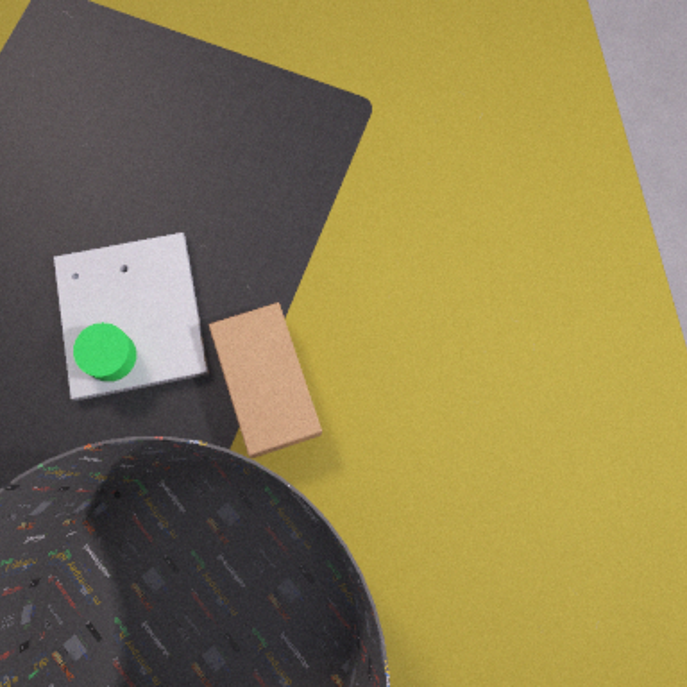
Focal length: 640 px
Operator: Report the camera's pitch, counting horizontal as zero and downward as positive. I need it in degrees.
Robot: 76 degrees
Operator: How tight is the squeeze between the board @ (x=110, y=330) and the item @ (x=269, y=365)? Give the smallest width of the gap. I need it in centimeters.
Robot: 0.8 centimetres
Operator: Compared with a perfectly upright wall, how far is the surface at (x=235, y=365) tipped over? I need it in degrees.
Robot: 90 degrees
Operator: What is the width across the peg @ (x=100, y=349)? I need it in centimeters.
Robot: 3.5 centimetres
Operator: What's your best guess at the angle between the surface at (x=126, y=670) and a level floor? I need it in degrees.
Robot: 0 degrees
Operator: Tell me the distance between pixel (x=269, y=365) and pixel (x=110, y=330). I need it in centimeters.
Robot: 10.5 centimetres
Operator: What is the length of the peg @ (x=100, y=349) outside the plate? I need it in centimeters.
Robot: 2.1 centimetres
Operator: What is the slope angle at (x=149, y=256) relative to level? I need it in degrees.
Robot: 0 degrees
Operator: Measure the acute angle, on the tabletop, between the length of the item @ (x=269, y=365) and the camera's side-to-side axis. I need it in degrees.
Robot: 71 degrees
